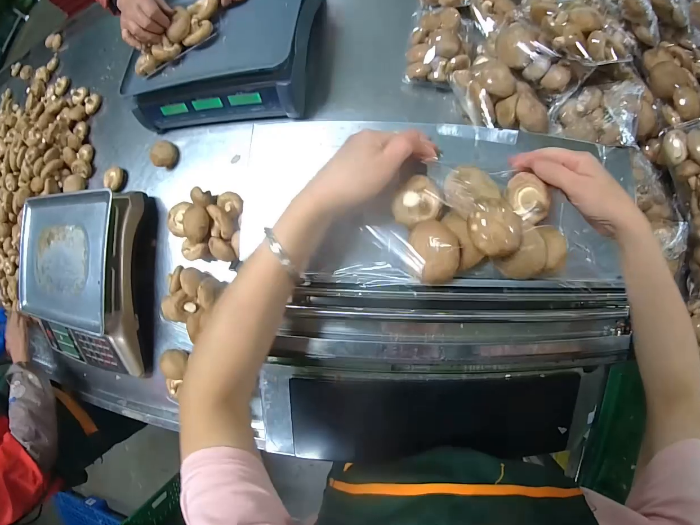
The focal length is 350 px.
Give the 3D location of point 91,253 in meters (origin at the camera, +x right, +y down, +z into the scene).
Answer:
(-0.471, -0.013, 0.498)

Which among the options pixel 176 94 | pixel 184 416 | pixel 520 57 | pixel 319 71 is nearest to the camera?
pixel 184 416

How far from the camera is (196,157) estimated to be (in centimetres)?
59.4

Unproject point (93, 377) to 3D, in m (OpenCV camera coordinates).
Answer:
(-0.616, 0.270, 0.623)

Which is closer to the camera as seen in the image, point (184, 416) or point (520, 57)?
point (184, 416)

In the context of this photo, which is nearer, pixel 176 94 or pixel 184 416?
pixel 184 416

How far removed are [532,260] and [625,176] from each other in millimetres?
211

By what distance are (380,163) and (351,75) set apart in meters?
0.389

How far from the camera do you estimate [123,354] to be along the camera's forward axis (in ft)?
1.775

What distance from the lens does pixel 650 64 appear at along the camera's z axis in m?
0.339

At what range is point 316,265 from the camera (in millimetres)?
382

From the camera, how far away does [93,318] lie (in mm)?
487

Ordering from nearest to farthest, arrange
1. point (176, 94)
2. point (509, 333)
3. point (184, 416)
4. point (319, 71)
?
point (184, 416)
point (509, 333)
point (176, 94)
point (319, 71)

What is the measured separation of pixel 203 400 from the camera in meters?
0.251

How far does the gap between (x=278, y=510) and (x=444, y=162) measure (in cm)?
37.4

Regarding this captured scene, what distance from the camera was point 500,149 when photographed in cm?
35.6

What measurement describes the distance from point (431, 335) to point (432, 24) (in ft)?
1.734

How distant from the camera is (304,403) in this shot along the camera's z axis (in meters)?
0.427

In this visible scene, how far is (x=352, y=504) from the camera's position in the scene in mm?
238

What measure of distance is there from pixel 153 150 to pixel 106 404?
55.2 centimetres

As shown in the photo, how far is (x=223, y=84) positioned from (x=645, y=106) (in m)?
0.674

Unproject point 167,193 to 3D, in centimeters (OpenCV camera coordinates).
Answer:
(-35.6, -13.0, 59.6)
